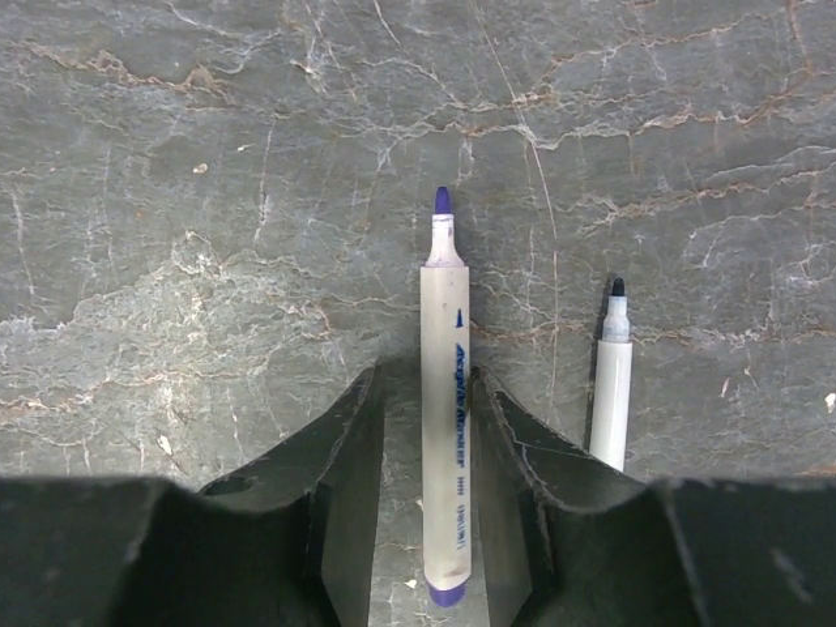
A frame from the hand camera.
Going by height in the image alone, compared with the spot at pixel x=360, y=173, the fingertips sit lower.
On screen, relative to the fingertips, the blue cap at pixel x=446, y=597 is lower.
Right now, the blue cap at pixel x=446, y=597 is 6.1 centimetres from the gripper tips.
